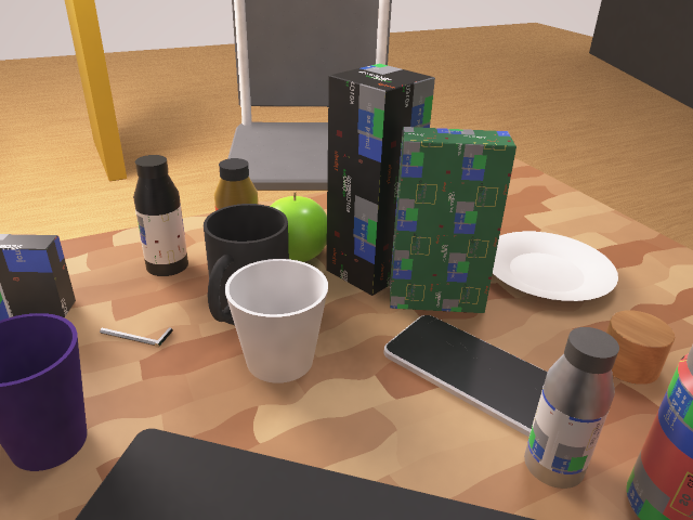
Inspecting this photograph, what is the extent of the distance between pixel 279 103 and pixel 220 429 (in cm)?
135.7

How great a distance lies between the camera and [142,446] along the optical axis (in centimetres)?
41.2

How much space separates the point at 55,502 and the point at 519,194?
2.174ft

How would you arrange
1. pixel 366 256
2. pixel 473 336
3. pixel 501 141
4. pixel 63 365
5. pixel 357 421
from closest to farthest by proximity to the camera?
pixel 63 365 < pixel 357 421 < pixel 501 141 < pixel 473 336 < pixel 366 256

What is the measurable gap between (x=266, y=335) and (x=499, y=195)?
23.4cm

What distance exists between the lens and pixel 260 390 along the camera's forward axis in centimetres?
47.9

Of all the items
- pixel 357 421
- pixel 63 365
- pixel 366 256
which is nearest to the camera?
pixel 63 365

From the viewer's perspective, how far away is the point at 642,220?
2.254 meters

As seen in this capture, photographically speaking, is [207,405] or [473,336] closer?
[207,405]

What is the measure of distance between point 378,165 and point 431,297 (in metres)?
0.141

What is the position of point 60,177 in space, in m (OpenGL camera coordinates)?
(-1.198, 0.346, -2.436)

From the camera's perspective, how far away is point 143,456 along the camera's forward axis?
1.327 ft

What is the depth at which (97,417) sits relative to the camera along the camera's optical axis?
44.9cm

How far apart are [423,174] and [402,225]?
0.053 m

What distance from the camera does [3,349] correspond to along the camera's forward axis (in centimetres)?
40.8

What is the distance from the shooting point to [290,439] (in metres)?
0.437

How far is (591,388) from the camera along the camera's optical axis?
14.27 inches

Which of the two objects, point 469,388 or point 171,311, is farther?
point 171,311

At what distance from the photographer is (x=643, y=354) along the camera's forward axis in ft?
1.579

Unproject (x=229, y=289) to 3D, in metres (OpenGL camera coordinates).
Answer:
(-0.094, -0.024, -0.464)

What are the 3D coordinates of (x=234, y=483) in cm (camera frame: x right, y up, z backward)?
(-7.5, -14.9, -38.8)

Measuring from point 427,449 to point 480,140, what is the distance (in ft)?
0.838
